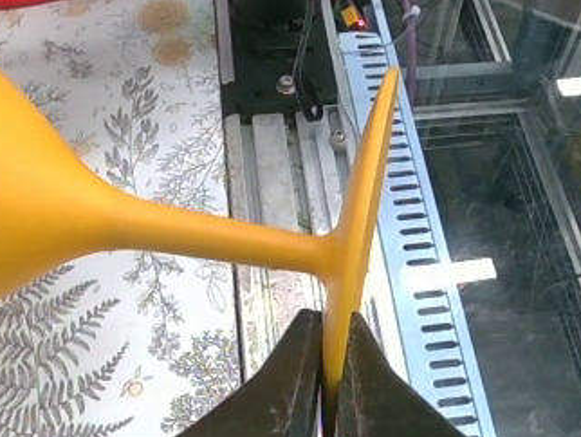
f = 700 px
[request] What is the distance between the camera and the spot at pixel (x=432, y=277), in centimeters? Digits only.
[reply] 41.7
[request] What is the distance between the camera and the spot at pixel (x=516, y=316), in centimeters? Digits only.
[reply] 40.1
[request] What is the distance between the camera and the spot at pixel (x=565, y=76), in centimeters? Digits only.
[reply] 51.0
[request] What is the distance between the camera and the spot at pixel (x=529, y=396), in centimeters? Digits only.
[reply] 37.4
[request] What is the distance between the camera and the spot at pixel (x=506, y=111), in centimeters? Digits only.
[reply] 49.1
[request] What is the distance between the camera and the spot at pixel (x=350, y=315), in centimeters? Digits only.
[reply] 13.1
